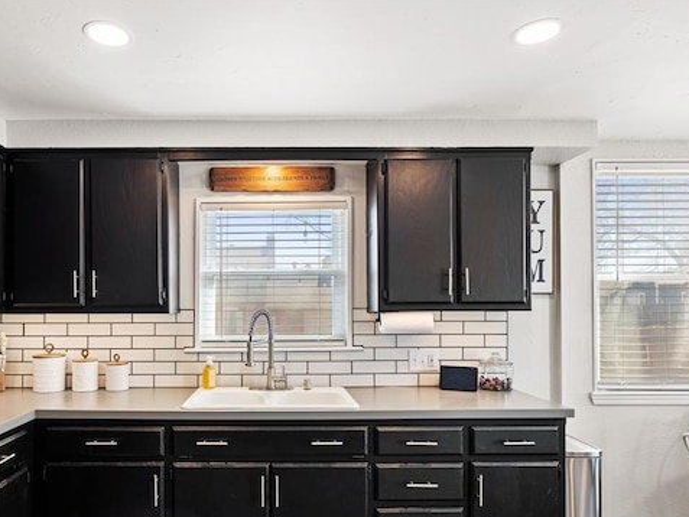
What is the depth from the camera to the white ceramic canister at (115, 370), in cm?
293.6
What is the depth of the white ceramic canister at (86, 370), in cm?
292.2
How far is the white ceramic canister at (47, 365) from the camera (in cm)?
290.0
